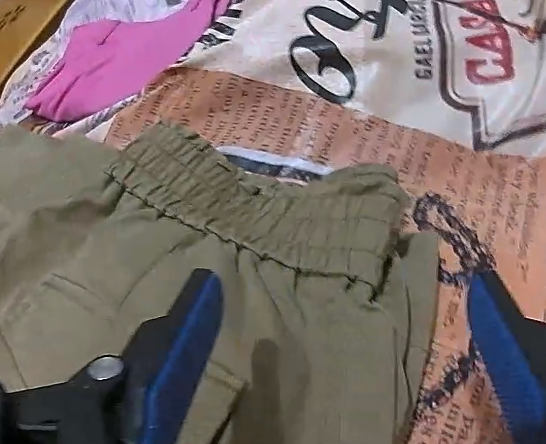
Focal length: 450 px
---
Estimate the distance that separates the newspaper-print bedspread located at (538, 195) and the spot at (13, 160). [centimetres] 36.2 cm.
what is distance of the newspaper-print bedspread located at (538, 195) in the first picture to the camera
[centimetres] 24.7 cm.
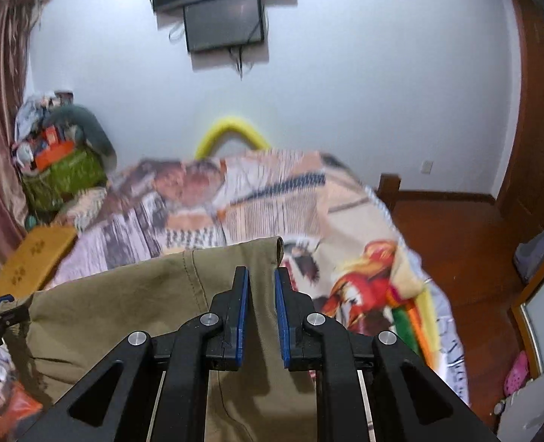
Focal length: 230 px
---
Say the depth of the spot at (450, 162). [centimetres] 126.1 cm.
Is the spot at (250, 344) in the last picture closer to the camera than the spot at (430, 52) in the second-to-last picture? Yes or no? Yes.
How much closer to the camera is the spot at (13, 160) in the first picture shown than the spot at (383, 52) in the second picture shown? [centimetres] 61.1 cm.
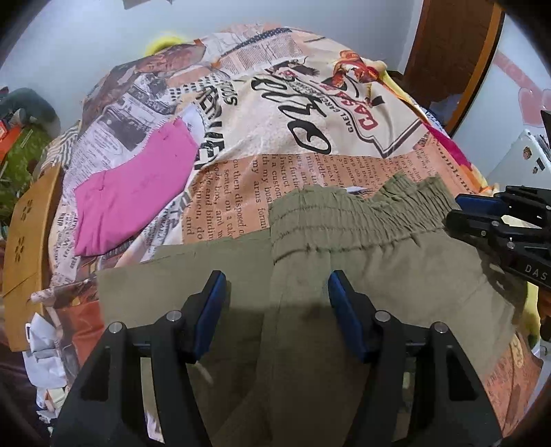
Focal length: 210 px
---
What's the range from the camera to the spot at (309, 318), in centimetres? 10.4 cm.
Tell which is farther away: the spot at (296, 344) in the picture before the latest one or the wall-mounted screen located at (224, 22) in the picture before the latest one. The wall-mounted screen located at (224, 22) in the picture before the latest one.
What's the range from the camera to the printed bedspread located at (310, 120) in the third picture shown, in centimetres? 24.3 cm.
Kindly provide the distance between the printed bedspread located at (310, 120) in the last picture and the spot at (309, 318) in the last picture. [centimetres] 22.8 cm.
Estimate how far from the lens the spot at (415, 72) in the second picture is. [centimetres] 93.7 cm.
